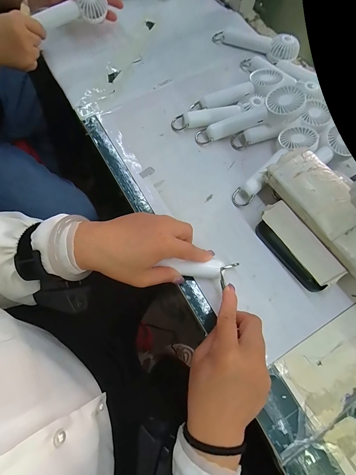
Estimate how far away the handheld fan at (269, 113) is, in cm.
39.2
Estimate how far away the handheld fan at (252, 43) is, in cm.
48.4
